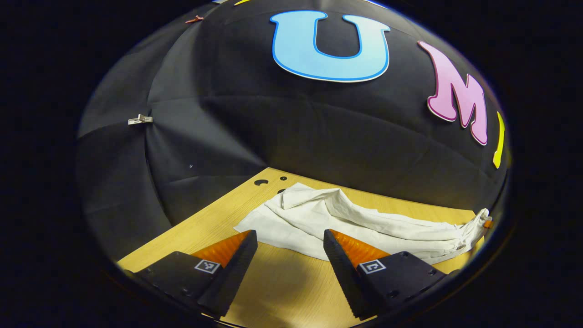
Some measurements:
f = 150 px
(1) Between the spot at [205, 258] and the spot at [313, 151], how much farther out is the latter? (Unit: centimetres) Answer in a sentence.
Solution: From the viewpoint, the spot at [313, 151] is farther than the spot at [205, 258] by approximately 34.8 cm.
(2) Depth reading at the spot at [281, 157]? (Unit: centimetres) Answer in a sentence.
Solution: The spot at [281, 157] appears at a camera distance of 48.2 cm.
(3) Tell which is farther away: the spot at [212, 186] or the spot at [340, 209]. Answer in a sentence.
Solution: Between the spot at [212, 186] and the spot at [340, 209], the greater distance from the camera belongs to the spot at [212, 186].
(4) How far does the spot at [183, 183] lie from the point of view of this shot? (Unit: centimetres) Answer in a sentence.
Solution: Relative to the camera, the spot at [183, 183] sits at a depth of 46.4 cm.
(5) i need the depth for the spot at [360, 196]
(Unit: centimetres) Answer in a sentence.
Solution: The estimated depth of the spot at [360, 196] from the camera is 41.3 cm.
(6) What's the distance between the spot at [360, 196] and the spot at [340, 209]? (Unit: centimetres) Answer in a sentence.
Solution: In the real scene, the spot at [360, 196] and the spot at [340, 209] are separated by 13.6 cm, point to point.
